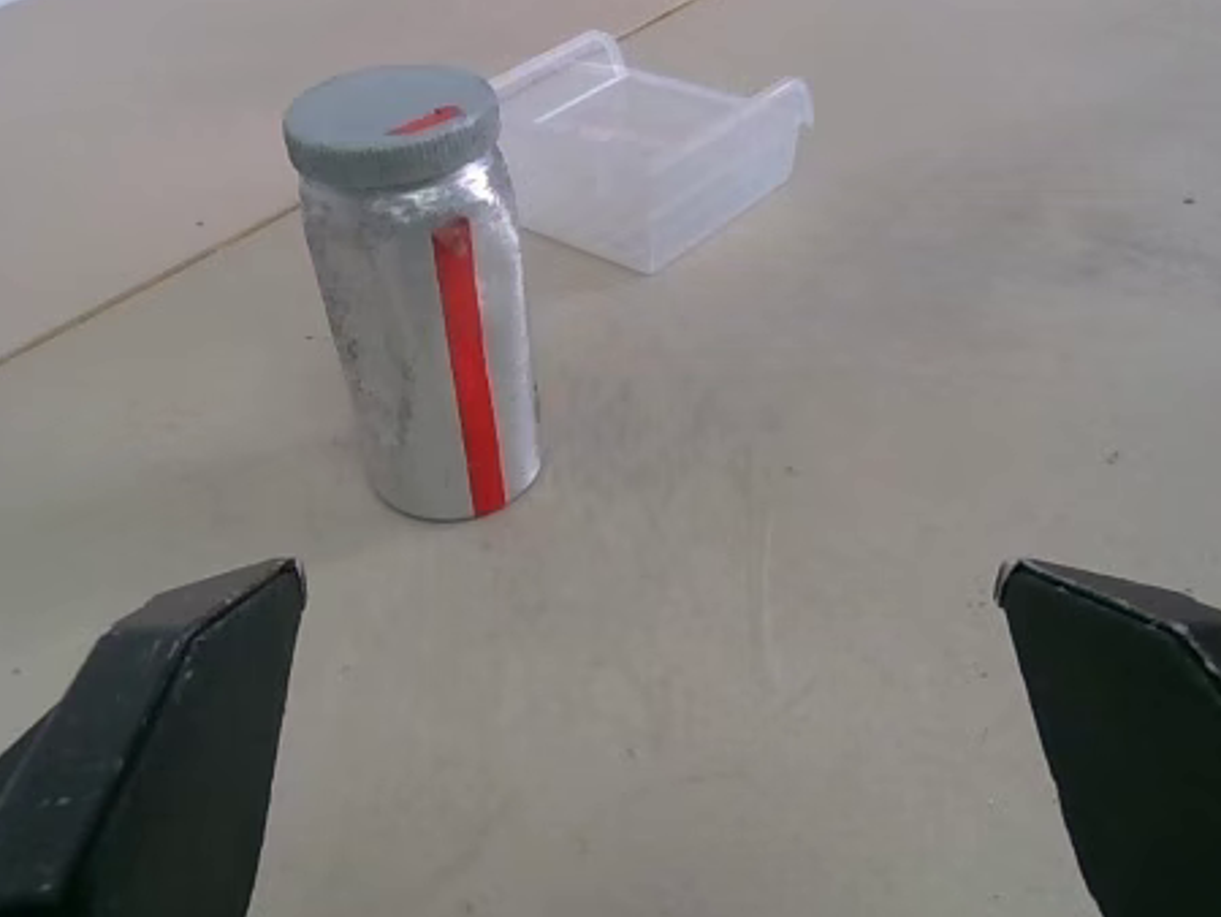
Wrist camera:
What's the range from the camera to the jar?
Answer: In this image, the depth of the jar is roughly 0.259 meters.
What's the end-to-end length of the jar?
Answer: In real life, the jar is about 0.116 meters long.
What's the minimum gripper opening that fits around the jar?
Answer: The jar is approximately 0.048 meters in width.
